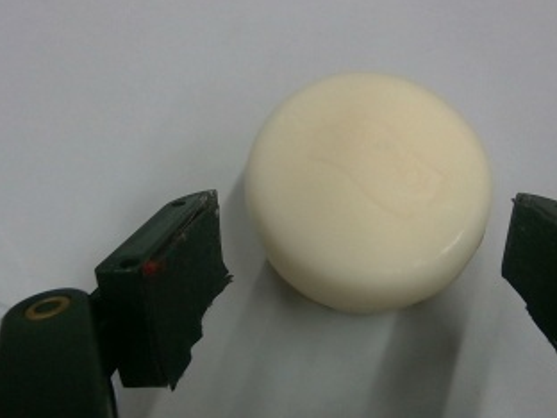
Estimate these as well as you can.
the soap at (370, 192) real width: 2.4 inches.
